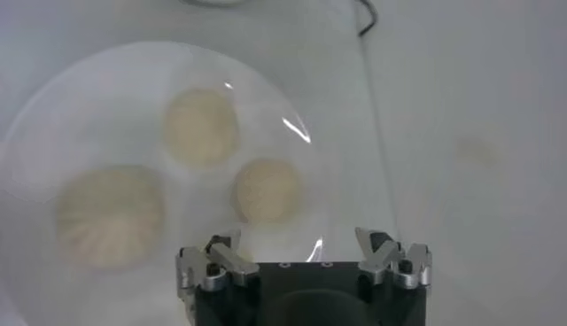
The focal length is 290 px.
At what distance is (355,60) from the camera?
0.555 metres

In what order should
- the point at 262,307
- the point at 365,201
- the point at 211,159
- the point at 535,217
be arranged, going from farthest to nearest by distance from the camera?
1. the point at 365,201
2. the point at 535,217
3. the point at 211,159
4. the point at 262,307

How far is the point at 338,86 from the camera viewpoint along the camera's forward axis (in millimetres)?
508

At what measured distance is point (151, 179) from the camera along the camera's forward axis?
280 millimetres

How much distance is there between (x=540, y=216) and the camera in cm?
36.6

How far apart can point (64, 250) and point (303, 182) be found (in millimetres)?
269

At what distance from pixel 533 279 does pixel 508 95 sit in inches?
9.55

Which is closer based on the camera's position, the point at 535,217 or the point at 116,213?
the point at 116,213

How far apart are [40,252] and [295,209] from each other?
0.847ft

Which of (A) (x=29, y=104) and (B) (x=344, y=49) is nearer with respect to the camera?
(A) (x=29, y=104)

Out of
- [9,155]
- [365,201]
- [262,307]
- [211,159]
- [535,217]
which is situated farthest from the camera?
[365,201]

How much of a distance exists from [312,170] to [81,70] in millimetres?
288

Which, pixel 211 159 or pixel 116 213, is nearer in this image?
pixel 116 213

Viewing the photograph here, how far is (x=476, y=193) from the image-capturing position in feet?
1.372

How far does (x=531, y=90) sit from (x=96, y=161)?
0.503 meters

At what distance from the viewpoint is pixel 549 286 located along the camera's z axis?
1.187 feet

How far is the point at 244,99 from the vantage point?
36.5cm

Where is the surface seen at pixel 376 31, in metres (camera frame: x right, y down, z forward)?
(0.165, -0.248, 0.525)

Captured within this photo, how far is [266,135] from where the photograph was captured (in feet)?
1.241

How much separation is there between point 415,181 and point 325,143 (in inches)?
6.64

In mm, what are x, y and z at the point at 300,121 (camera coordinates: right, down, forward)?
(22, -68, 428)

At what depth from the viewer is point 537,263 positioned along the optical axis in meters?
0.369

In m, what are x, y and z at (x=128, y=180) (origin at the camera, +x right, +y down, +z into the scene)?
(-0.145, 0.011, 0.267)
